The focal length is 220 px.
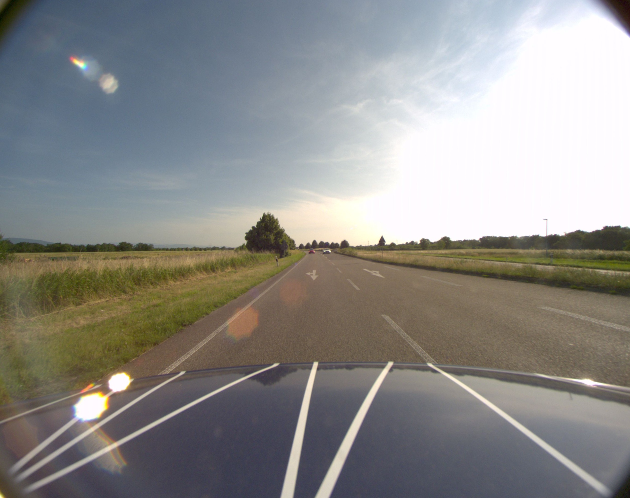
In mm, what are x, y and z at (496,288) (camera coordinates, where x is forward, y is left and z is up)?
(8030, -6537, -1341)

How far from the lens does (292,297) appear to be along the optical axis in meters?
7.62

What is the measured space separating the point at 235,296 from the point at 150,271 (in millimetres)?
5205

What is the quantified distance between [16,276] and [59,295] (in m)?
1.07

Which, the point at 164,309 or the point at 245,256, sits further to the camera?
the point at 245,256

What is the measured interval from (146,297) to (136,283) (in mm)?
980

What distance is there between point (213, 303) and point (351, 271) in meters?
10.4

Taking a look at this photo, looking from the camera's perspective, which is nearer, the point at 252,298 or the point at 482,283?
the point at 252,298

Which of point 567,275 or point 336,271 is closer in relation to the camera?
point 567,275

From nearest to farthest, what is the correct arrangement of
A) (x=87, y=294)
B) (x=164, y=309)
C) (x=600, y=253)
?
(x=164, y=309) < (x=87, y=294) < (x=600, y=253)

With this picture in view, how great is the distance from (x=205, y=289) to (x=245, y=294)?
2308 millimetres

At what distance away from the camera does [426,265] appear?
48.2 feet

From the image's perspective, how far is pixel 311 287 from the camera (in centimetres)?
972

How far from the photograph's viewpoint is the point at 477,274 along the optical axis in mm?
10769

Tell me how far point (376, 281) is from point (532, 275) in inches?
236

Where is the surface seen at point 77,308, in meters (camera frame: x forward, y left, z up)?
(6.82, 7.35, -1.76)

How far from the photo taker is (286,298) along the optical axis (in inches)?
302

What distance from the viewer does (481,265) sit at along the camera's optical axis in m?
12.8

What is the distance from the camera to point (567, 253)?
2565 centimetres

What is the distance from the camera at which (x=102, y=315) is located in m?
6.19

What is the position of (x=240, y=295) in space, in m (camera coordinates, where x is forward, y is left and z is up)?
(8.05, 2.75, -1.58)

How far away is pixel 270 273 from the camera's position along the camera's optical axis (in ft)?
46.8

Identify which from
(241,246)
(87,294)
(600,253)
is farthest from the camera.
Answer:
(241,246)
